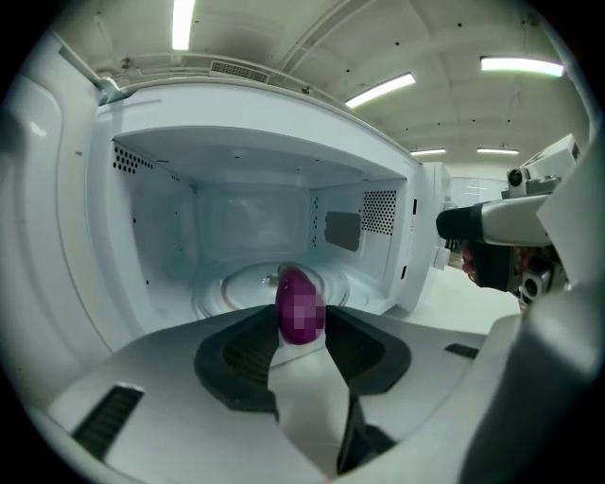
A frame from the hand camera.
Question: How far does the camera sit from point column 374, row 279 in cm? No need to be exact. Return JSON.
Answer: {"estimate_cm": 21}

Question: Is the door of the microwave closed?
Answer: No, it is open.

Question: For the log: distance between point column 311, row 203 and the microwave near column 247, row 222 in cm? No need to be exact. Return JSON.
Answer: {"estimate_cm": 18}

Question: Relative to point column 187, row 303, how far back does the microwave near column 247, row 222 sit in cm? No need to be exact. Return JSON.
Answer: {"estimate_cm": 18}

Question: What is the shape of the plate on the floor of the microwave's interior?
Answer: The plate is round.

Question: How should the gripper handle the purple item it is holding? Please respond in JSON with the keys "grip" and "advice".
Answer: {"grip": "gentle but secure", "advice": "Hold it from both sides without squeezing hard, and release it only once it is supported from below."}

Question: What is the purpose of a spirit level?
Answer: A spirit level is used to check whether a surface is horizontal or vertical.

